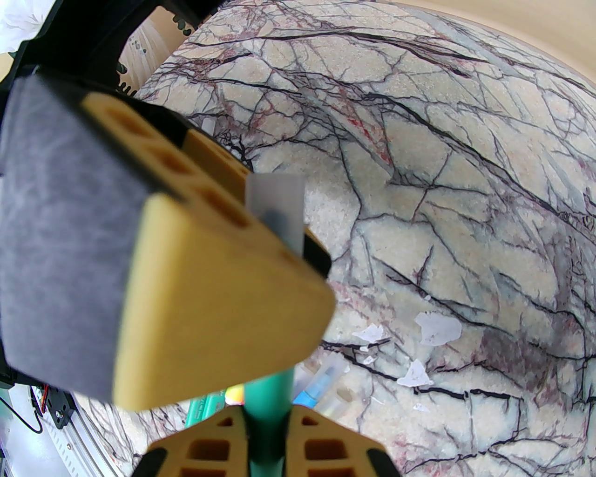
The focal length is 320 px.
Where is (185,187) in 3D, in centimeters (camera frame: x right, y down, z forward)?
(-1.2, -0.8, 4.3)

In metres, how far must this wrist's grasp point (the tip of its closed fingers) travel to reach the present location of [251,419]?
0.01

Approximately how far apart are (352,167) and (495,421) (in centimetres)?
24.1

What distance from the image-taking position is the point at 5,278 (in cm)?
3.2

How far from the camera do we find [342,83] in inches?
11.79

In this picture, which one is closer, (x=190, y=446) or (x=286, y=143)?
(x=190, y=446)

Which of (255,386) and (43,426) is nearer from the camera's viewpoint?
(255,386)

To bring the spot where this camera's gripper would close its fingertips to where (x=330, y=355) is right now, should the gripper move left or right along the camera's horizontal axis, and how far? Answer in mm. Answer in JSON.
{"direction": "right", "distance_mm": 43}

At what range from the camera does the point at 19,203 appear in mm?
32

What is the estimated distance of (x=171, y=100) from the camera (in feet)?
1.41

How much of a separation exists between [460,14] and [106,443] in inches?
28.30

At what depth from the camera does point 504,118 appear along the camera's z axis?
208 millimetres

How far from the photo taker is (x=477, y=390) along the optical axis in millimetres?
158

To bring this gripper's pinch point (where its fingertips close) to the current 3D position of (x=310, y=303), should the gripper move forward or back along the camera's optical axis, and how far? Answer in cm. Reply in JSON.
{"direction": "back", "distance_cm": 3.9}

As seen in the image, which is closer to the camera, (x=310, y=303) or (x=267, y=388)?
(x=310, y=303)

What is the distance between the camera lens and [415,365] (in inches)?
7.32

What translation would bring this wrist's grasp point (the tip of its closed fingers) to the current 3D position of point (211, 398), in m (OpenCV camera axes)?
(-0.048, 0.078, 0.136)

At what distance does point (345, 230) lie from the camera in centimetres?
24.4

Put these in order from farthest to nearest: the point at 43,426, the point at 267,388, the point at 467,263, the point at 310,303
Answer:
1. the point at 43,426
2. the point at 467,263
3. the point at 267,388
4. the point at 310,303

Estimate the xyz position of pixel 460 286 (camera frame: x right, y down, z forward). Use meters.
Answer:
(0.138, 0.032, 0.190)

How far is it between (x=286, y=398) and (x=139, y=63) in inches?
26.62

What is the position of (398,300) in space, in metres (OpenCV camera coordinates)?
(0.094, 0.042, 0.207)

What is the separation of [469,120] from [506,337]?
0.623ft

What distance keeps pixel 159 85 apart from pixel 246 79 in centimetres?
19.9

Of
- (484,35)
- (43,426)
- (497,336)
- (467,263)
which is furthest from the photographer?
(43,426)

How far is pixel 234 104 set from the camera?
14.06 inches

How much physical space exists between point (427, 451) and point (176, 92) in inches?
21.02
